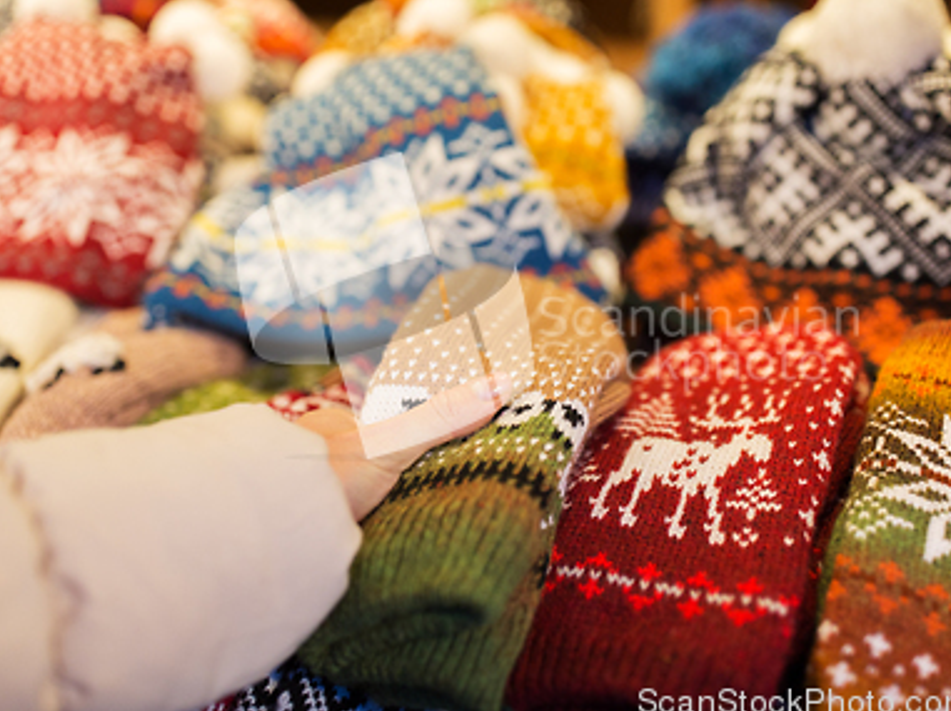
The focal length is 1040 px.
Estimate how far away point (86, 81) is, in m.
0.682
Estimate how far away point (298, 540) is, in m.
0.376
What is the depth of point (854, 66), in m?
0.579
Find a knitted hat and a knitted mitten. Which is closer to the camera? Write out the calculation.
Knitted hat: pixel (882, 193), depth: about 56.9 cm
Knitted mitten: pixel (470, 527), depth: about 38.2 cm
Depths: 38.2 < 56.9
Closer to the camera: knitted mitten
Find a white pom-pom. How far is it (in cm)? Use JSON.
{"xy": [877, 23], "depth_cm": 55.9}
